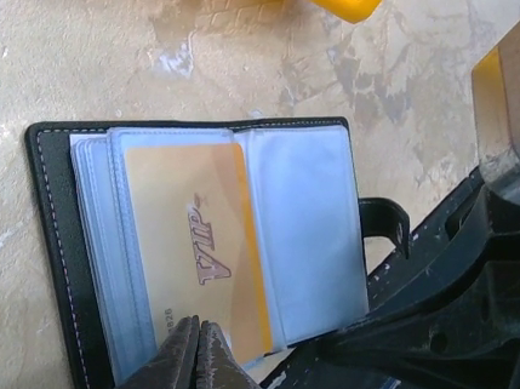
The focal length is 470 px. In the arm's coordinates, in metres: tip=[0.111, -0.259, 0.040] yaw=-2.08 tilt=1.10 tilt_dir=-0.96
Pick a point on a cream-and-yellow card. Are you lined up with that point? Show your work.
Cream-and-yellow card: pixel (194, 218)
Where the gripper would land if lowered vertically: (146, 326)
Offset right in the image ≈ 0.011 m
Offset up in the image ≈ 0.038 m
Image right, in the arm's axes = (cos(yaw), sin(yaw)) = (cos(-2.08), sin(-2.08)) = (-0.487, -0.873)
Image up, in the arm's axes = (-sin(yaw), cos(yaw)) = (0.873, -0.487)
Move = offset right × image right + offset up × image up = 0.011 × (-0.487, -0.873) + 0.038 × (0.873, -0.487) = (0.028, -0.028) m
New position = tip + move = (0.111, -0.259) + (0.028, -0.028) = (0.139, -0.287) m
Distance to move = √(0.028² + (-0.028)²) = 0.040 m
Lined up (within 0.02 m)? 0.040 ≥ 0.02, so no
